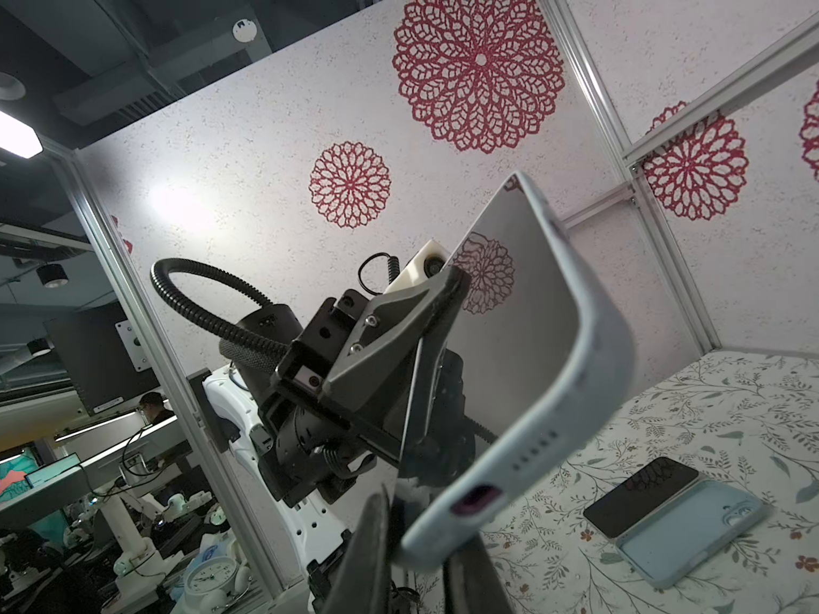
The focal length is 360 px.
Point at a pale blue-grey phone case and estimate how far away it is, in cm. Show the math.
Location: (710, 512)
Endpoints: (635, 568), (740, 489)
Size in pixels = sqrt((740 - 635)**2 + (568 - 489)**2) = 131 px
Real size ~ 15.1 cm
Depth = focal length * real size / size in pixels = 360 * 15.1 / 131 = 41.5 cm
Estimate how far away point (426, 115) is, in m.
0.761
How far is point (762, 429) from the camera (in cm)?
48.7
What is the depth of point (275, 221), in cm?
73.8
